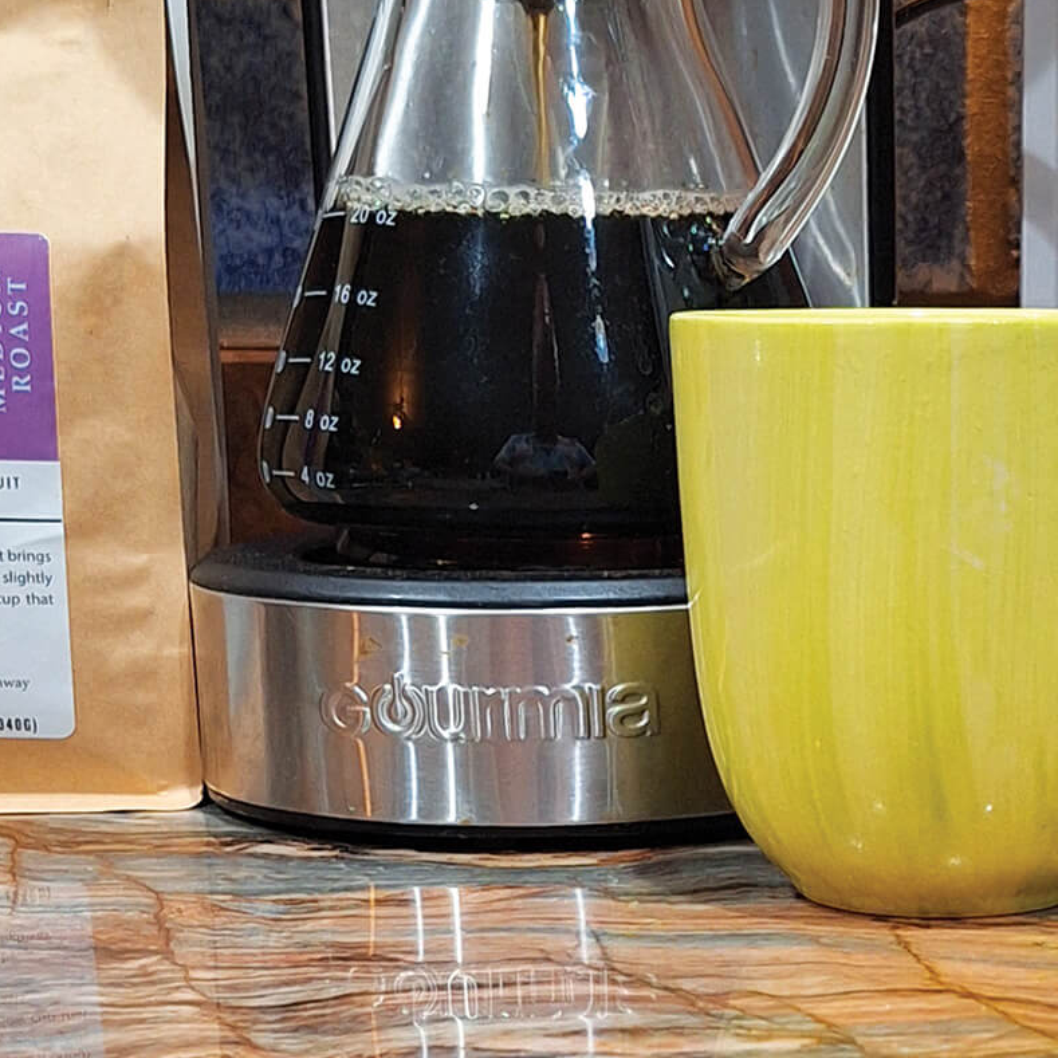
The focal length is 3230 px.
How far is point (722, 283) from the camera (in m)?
0.667
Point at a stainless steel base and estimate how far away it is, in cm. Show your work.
Position in the image: (448, 696)
Endpoints: (197, 672), (699, 726)
Span in pixels = √((699 - 197)² + (726 - 672)²) = 505 px
True span ≈ 10.0 cm
Distance from the camera = focal length · true span / span in pixels = 3230 · 10.0 / 505 = 64.0 cm
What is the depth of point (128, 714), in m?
0.700
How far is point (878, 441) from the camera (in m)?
0.575
